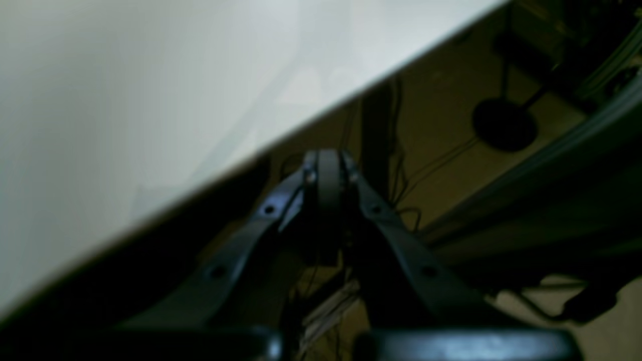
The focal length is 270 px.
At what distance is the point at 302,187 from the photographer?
9.8 centimetres

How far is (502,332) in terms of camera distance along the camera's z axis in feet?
0.125

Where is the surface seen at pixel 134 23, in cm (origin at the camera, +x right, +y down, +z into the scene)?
(-13.3, -11.1, 18.6)

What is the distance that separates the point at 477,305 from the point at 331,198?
5.6cm

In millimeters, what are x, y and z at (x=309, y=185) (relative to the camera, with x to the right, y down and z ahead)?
(-6, 1, 99)

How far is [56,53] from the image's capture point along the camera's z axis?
17.8cm

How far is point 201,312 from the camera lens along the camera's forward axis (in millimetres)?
51

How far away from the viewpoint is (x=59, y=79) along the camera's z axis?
6.64 inches

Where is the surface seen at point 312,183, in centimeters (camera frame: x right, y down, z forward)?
(-0.5, 0.0, 10.0)

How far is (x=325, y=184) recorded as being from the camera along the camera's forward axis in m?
0.101

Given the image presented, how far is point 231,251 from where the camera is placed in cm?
7.0

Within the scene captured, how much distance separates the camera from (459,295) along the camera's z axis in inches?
2.20

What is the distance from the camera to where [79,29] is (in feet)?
0.613
